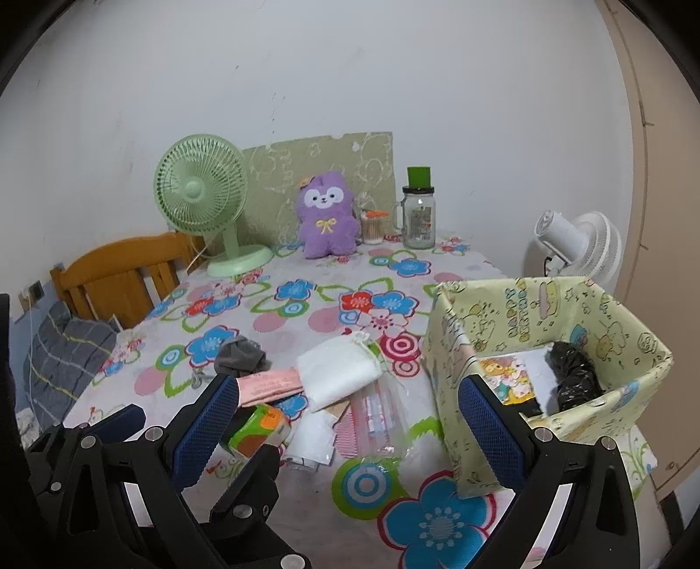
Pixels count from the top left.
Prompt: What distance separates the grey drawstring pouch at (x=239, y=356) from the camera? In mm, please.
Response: Close to 270 millimetres.

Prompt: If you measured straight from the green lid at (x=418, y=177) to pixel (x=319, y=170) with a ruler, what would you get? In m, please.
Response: Around 0.26 metres, point to point.

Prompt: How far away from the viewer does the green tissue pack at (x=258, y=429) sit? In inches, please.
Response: The green tissue pack at (x=258, y=429) sits about 8 inches away.

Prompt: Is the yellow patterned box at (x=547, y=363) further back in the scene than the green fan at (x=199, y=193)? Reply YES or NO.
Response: NO

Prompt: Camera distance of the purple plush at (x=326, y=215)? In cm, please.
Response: 57 centimetres from the camera.

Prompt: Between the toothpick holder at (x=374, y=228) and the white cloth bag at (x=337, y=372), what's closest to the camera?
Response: That would be the white cloth bag.

